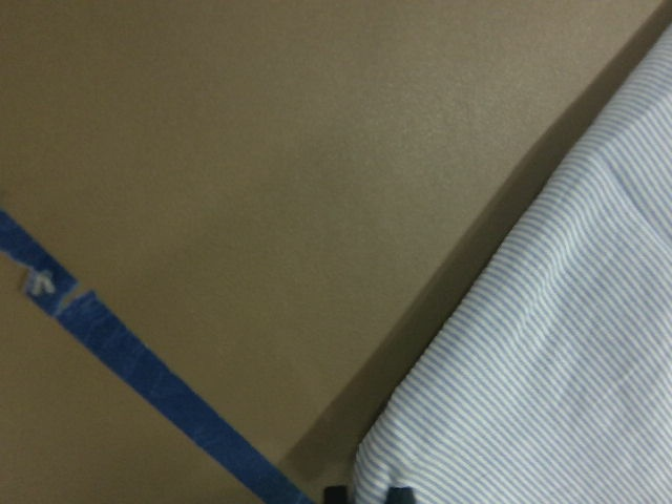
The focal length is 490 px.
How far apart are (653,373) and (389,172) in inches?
5.44

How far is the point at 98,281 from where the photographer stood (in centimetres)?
11.8

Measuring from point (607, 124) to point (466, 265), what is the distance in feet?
0.234

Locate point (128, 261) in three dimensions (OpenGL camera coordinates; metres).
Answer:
(-0.051, -0.002, -0.120)

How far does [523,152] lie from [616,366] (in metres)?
0.091

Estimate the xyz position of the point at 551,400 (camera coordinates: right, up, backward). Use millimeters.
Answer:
(79, -53, -179)

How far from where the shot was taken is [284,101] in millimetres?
128

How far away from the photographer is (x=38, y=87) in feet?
0.339

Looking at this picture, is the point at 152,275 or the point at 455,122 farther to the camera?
the point at 455,122

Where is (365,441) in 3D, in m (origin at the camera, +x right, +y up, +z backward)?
(0.010, -0.062, -0.161)

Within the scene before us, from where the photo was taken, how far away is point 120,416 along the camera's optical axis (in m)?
0.129

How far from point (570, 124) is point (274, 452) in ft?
0.499

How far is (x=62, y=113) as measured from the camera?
0.106 meters

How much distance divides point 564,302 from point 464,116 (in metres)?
0.077

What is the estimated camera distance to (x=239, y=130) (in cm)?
12.4

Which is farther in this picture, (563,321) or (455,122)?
(563,321)

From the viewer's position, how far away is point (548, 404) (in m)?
0.179

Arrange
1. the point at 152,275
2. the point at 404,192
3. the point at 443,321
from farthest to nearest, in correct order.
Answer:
the point at 443,321 → the point at 404,192 → the point at 152,275

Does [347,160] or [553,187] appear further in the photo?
[553,187]

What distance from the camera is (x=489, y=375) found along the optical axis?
16.4 cm

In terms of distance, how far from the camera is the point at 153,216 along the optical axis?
120 mm

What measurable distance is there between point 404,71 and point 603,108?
0.088 m

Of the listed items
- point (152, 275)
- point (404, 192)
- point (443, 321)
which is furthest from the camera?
point (443, 321)
